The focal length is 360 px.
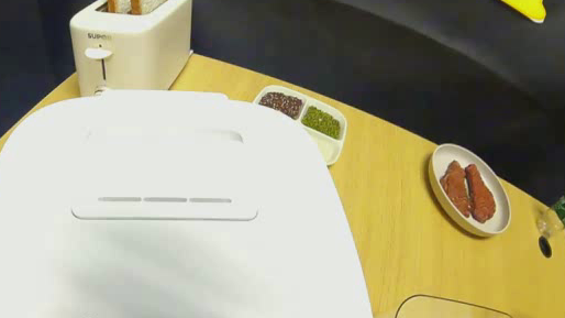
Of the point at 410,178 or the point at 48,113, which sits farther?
the point at 410,178

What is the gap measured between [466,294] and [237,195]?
0.376 metres

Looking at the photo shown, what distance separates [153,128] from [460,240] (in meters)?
0.450

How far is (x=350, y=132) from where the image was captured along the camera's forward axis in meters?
0.559

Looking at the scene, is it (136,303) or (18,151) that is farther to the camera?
(18,151)

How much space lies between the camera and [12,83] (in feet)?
1.935

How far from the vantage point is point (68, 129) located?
0.650 ft

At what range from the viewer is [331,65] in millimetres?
654

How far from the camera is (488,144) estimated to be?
724 mm

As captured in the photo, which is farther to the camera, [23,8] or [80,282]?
[23,8]

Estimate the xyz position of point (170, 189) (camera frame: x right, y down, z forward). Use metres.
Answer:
(-0.062, 0.019, 0.187)

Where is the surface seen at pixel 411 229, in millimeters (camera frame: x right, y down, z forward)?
(179, 100, 444)

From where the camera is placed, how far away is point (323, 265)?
179 mm

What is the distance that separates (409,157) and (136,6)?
0.476 metres

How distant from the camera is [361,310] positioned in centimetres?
16.6

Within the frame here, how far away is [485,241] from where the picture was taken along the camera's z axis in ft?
1.549

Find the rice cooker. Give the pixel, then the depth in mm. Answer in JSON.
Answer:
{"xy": [162, 232], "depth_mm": 166}

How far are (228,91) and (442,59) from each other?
42.0 cm
